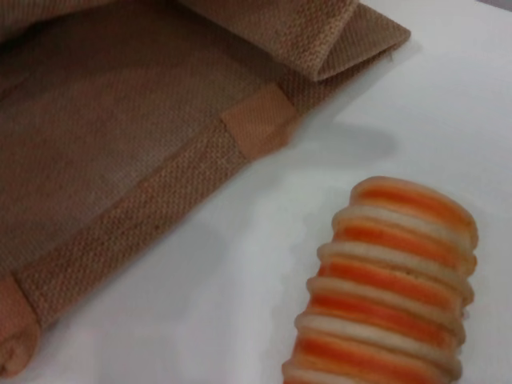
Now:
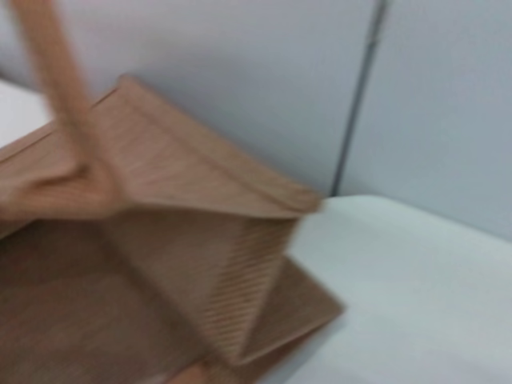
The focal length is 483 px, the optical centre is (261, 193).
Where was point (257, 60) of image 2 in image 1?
out of view
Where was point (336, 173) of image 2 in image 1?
out of view
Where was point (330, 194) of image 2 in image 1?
out of view
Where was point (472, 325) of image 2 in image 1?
out of view
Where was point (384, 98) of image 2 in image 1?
out of view
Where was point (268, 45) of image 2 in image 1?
out of view
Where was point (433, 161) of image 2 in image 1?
out of view
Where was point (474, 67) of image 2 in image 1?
out of view
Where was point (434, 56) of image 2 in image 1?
out of view
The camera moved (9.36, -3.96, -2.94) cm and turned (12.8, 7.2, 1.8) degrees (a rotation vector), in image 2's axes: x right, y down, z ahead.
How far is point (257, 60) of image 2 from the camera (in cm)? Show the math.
Match in image 1: out of view, so can't triangulate
Depth by eye ~ 32.0 cm
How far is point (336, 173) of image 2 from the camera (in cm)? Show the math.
Match in image 1: out of view, so can't triangulate
Depth by eye ~ 35.2 cm
